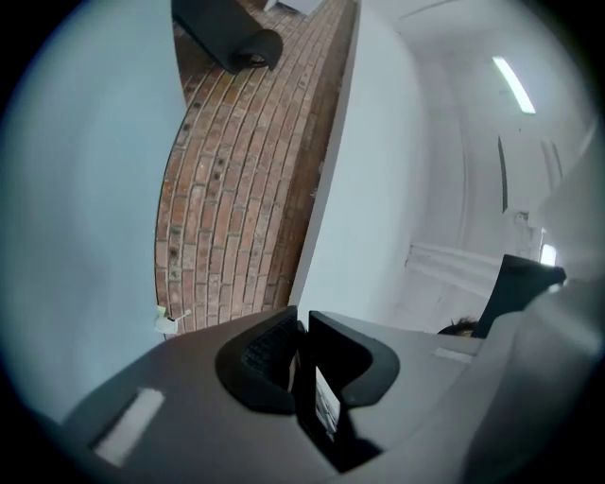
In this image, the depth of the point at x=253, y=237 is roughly 64.2 cm.
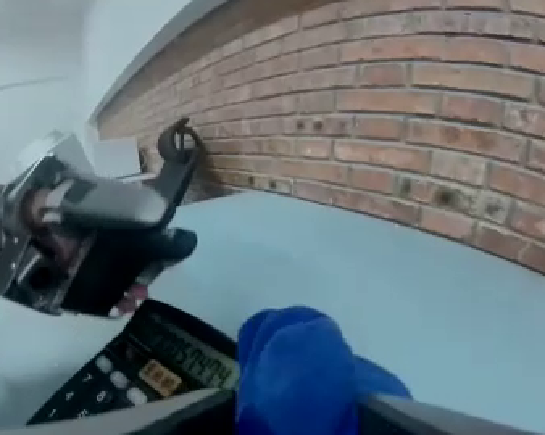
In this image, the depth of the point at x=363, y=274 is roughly 34.8 cm.
